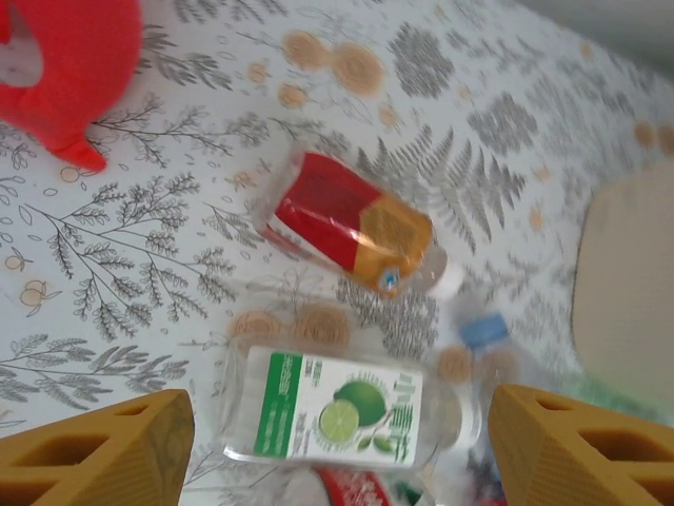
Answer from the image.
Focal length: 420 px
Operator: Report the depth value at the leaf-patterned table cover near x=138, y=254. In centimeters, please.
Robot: 23.8
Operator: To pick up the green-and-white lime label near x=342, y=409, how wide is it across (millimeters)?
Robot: 52
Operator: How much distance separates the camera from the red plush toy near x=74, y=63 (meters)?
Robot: 0.209
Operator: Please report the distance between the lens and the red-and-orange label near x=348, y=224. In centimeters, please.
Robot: 22.3
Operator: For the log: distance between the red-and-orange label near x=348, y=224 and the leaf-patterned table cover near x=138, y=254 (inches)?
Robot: 4.8
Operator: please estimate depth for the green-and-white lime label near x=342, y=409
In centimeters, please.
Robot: 22.6
